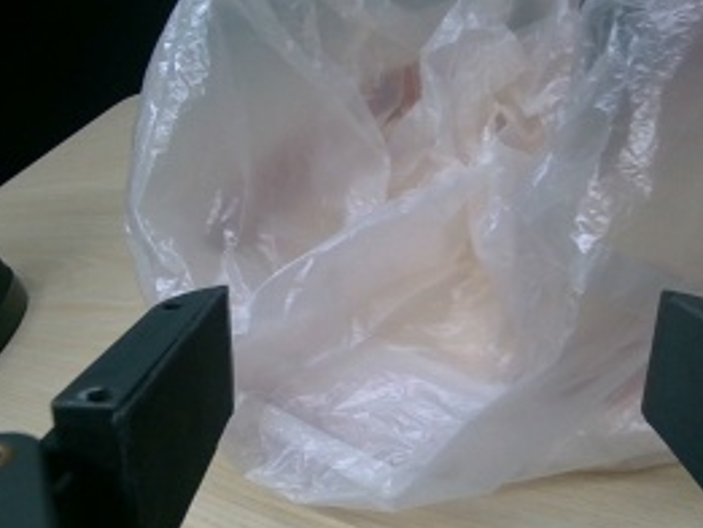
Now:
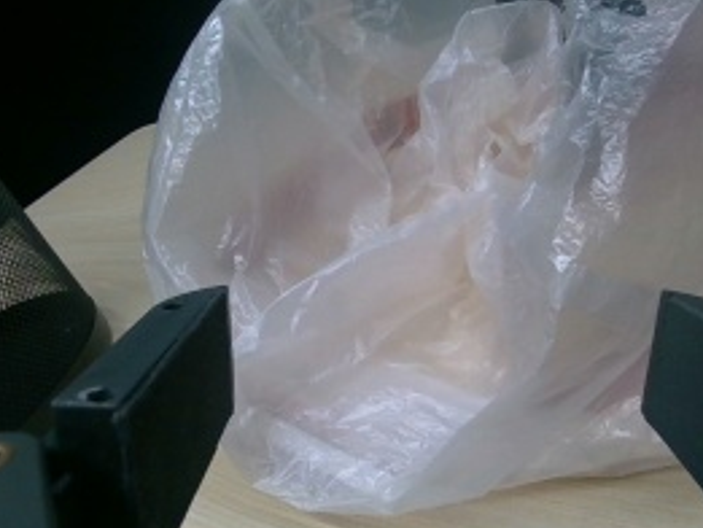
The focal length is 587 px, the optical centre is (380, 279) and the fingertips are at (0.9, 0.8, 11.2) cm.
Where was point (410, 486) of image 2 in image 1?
[413, 479]
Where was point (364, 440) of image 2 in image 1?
[363, 428]
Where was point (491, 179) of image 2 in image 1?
[496, 152]
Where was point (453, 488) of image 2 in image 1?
[460, 483]
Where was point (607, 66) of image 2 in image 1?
[637, 24]
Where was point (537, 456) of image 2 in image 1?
[549, 449]
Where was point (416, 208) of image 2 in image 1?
[415, 183]
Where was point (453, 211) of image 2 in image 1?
[456, 186]
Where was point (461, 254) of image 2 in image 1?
[465, 231]
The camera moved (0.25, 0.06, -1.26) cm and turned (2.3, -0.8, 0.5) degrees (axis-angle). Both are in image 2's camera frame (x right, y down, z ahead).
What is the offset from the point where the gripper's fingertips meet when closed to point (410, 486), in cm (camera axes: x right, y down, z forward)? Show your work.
Same point in image 1: (413, 479)
Lens distortion: small
With the camera's turn undone = (413, 479) rotated by (-2.3, 0.8, -0.5) degrees = (424, 506)
Parallax in y = 506 − 486 = 20 px
Pixels from centre = 506 − 279 = 227 px
Depth = (focal length × move down − pixels from centre × move ahead) / parallax = (587 × 0.06 − 227 × (-1.26)) / 20 = (35.22 − (-286.02)) / 20 = 321.24 / 20 = 16.1 cm
Right of the camera = (x − centre x) × depth / focal length = (410 − 380) × 16.1 / 587 = 0.8 cm
Down from the camera = (y − centre y) × depth / focal length = (486 − 279) × 16.1 / 587 = 5.7 cm
Offset = (right, down, depth) − fingertips = (0.8, 5.7, 16.1) − (0.9, 0.8, 11.2) = (-0.1, 4.9, 4.9) cm
Would closing now pinch that exact spot? no
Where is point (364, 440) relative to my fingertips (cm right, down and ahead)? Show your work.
Same point in image 1: (363, 428)
Lens distortion: small
With the camera's turn undone = (363, 428) rotated by (-2.3, 0.8, -0.5) degrees = (372, 453)
Parallax in y = 453 − 440 = 13 px
Pixels from centre = 453 − 279 = 174 px
Depth = (focal length × move down − pixels from centre × move ahead) / parallax = (587 × 0.06 − 174 × (-1.26)) / 13 = (35.22 − (-219.24)) / 13 = 254.46 / 13 = 19.6 cm
Right of the camera = (x − centre x) × depth / focal length = (364 − 380) × 19.6 / 587 = -0.5 cm
Down from the camera = (y − centre y) × depth / focal length = (440 − 279) × 19.6 / 587 = 5.4 cm
Offset = (right, down, depth) − fingertips = (-0.5, 5.4, 19.6) − (0.9, 0.8, 11.2) = (-1.4, 4.6, 8.4) cm
Would closing now pinch that exact spot? no
